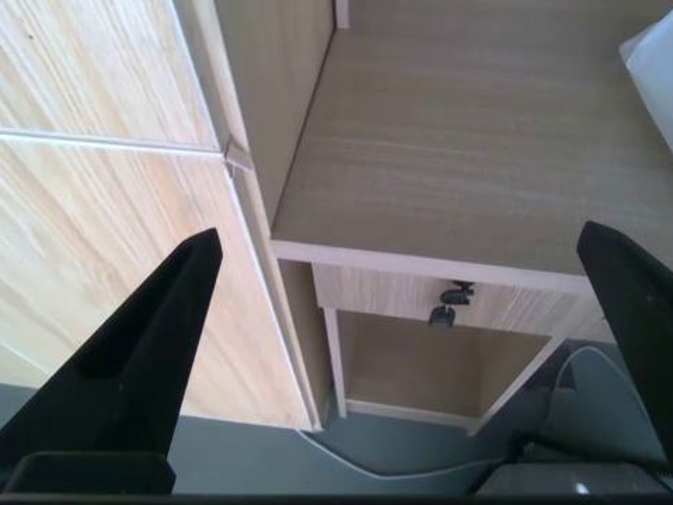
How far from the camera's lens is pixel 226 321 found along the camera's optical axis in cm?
46.2

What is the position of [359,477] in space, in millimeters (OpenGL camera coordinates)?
(44, -414, -828)

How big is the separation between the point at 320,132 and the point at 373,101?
6.7cm

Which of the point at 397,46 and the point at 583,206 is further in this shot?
the point at 397,46

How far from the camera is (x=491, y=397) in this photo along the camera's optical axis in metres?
0.706

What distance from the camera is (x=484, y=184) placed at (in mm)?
384

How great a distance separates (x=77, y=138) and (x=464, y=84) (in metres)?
0.353

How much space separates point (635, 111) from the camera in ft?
1.422

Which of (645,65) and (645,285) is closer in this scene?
(645,285)

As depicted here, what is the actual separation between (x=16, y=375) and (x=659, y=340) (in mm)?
957

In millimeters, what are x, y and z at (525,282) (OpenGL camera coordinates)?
(145, -23, -343)

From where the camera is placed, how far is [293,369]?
22.18 inches

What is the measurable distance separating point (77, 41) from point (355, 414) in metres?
0.805

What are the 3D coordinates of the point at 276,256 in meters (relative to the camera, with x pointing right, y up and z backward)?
(-0.047, -0.003, -0.370)

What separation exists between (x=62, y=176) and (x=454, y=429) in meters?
0.799

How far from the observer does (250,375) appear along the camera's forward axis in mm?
594

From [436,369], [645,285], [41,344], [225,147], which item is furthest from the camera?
[436,369]

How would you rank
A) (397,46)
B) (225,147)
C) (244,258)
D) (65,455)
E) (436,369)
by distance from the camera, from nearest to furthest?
1. (65,455)
2. (225,147)
3. (244,258)
4. (397,46)
5. (436,369)

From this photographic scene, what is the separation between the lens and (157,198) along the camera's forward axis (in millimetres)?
313

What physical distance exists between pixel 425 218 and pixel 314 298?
20.0cm

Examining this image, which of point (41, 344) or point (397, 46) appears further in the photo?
point (41, 344)

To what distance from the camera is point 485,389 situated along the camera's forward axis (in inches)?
29.65

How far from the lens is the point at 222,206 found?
1.018ft
